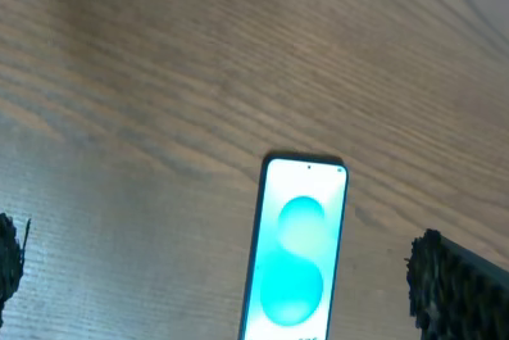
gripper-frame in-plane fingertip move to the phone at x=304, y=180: Right by 0.070 metres, then down by 0.119 metres.
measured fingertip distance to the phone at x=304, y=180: 0.240 metres.
